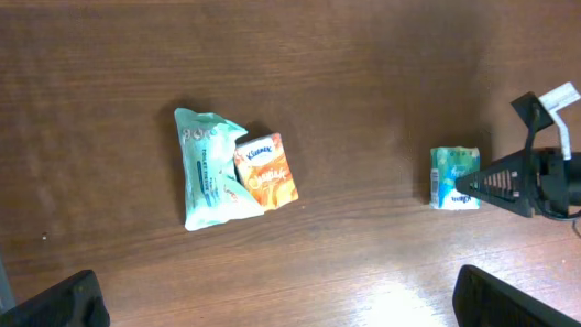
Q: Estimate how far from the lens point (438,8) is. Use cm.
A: Around 45.2 cm
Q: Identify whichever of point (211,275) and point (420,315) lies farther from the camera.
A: Point (420,315)
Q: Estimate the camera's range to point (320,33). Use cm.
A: Around 41.7 cm
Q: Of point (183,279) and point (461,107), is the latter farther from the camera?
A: Yes
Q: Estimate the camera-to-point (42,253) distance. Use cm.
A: Around 35.5 cm
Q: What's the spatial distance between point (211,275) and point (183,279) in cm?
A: Around 3.1 cm
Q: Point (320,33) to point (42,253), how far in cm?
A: Around 38.3 cm
